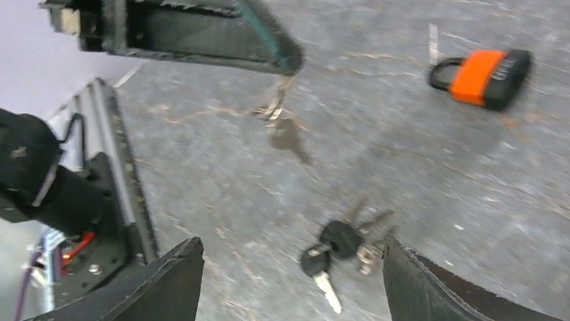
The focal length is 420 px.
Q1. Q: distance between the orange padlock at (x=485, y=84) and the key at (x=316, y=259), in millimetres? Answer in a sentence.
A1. Between the orange padlock at (x=485, y=84) and the key at (x=316, y=259), the distance is 175 mm.

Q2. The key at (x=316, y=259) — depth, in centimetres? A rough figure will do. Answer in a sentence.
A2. From where the picture was taken, the key at (x=316, y=259) is about 31 cm away.

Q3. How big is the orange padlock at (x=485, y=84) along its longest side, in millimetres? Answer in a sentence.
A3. The length of the orange padlock at (x=485, y=84) is about 70 mm.

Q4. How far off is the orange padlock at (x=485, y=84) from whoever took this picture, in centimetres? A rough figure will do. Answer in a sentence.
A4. The distance from the camera to the orange padlock at (x=485, y=84) is 29 cm.

